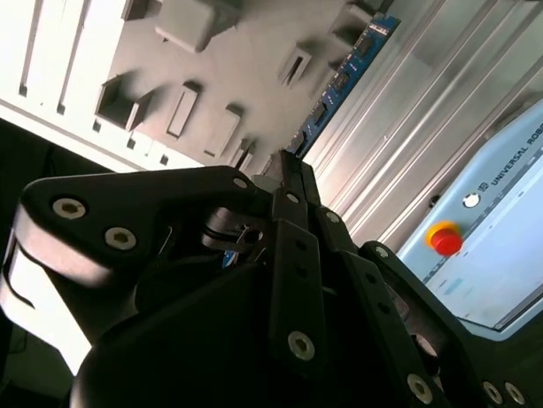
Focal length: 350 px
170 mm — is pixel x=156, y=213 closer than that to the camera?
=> yes
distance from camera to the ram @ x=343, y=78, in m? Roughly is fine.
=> 0.16 m
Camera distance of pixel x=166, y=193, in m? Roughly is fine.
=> 0.09 m
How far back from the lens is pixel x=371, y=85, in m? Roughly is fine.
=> 0.35 m
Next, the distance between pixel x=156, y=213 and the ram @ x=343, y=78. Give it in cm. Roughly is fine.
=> 11 cm
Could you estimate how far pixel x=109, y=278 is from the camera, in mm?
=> 68 mm
